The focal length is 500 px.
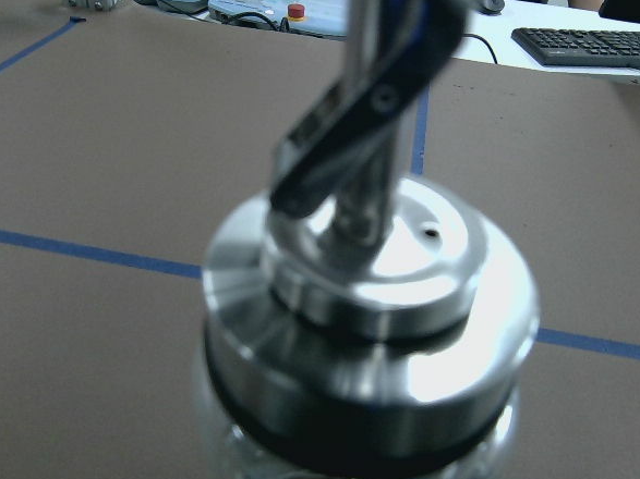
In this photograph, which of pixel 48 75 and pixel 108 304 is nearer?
pixel 108 304

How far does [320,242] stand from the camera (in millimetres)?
82

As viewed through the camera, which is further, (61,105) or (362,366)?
(61,105)

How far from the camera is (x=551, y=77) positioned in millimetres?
562

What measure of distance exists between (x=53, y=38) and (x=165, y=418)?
47.9cm

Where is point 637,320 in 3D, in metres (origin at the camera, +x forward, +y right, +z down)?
(0.296, 0.189, 0.049)

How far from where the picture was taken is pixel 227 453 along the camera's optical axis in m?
0.097

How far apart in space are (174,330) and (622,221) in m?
0.323

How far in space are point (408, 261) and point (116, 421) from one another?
19.8 centimetres

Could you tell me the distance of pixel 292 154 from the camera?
7.2 cm

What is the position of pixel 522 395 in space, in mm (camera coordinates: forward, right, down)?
(253, 103, 79)

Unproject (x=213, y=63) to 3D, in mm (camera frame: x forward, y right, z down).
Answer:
(524, -110, -182)

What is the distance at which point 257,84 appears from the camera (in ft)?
1.630

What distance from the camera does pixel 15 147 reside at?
0.386 m

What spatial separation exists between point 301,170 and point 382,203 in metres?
0.014

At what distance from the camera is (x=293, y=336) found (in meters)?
0.082

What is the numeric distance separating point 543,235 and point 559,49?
675 mm

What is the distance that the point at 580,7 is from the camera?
134.4 cm

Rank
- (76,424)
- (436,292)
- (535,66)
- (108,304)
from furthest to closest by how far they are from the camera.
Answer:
(535,66) → (108,304) → (76,424) → (436,292)

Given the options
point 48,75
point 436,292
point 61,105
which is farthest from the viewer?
point 48,75

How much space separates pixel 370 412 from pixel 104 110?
430 mm

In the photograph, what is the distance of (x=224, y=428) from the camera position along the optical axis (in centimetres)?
9.4

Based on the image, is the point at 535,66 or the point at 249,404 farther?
the point at 535,66
